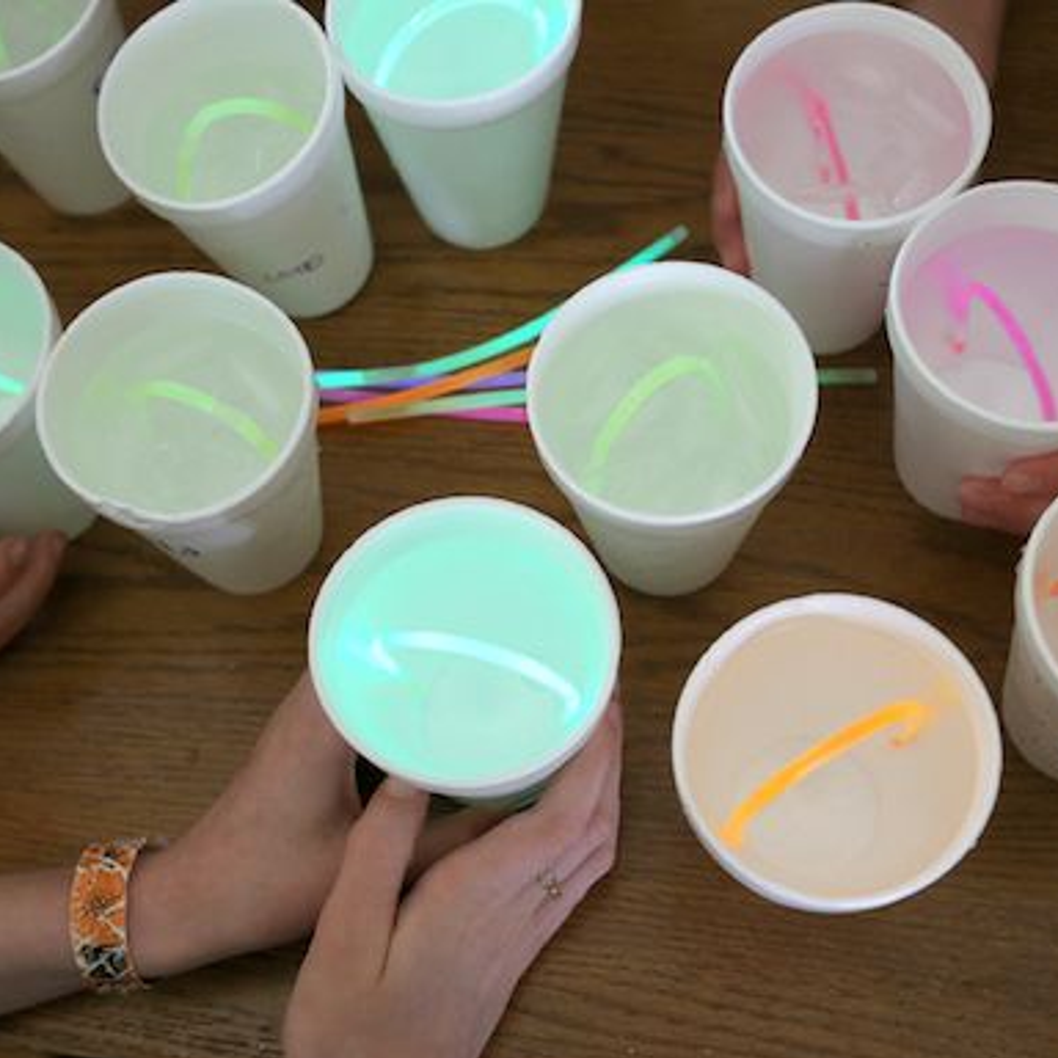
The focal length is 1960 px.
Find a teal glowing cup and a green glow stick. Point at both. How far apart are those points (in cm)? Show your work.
Teal glowing cup: at (467, 646), depth ~ 59.6 cm
Green glow stick: at (489, 345), depth ~ 65.0 cm
Gap across the image ~ 9.7 cm
Depth gap = 65.0 - 59.6 = 5.4 cm
Distance = sqrt(gap across the image**2 + depth gap**2) = sqrt(9.7**2 + 5.4**2) = 11.1 cm
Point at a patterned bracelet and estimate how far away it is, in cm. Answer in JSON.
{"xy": [103, 916], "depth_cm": 58.7}
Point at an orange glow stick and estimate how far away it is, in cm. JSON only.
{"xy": [822, 759], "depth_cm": 58.4}
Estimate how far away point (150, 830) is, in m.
0.61
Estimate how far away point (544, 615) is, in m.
0.59
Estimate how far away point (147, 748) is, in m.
0.62
